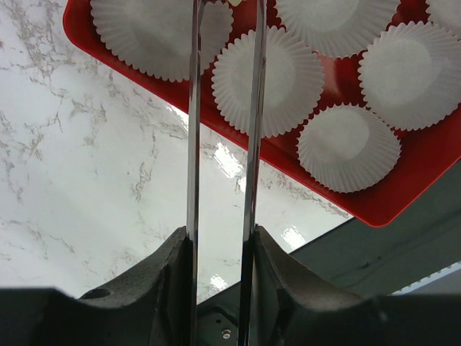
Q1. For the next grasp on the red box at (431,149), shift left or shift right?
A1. right

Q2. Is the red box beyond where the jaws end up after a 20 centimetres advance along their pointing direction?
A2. no

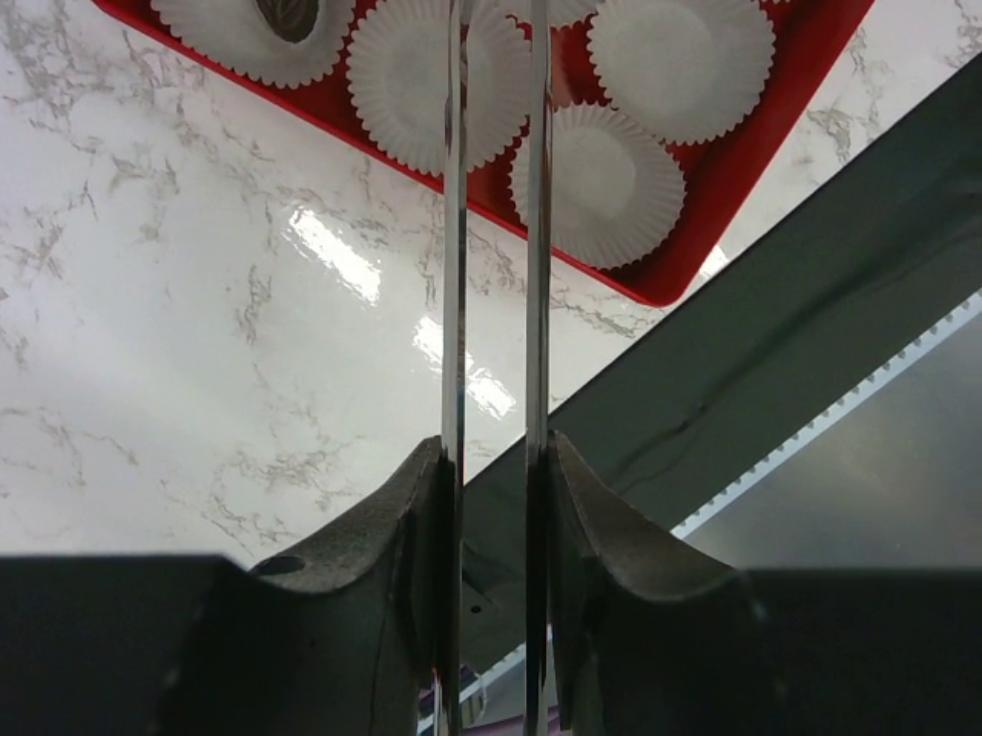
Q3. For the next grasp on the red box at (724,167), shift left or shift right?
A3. right

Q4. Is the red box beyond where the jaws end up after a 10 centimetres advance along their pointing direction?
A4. yes

